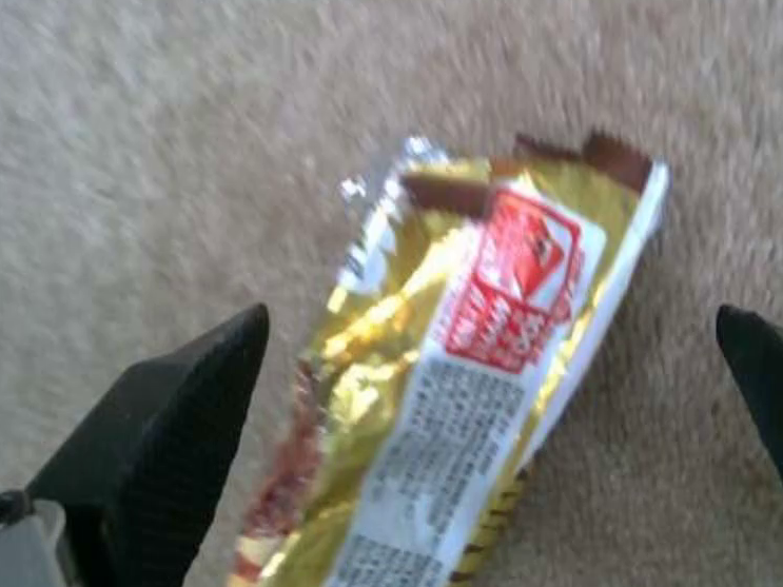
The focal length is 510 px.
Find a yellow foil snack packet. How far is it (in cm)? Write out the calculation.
Pixel: (486, 274)
Endpoints: (306, 346), (532, 455)
Size in the image = sqrt((532 - 306)**2 + (455 - 346)**2) = 251 px
Real size ~ 5.6 cm
Distance from the camera = focal length * real size / size in the image = 510 * 5.6 / 251 = 11.4 cm
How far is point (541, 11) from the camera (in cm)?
13.8
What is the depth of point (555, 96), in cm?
13.8
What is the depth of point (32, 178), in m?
0.162
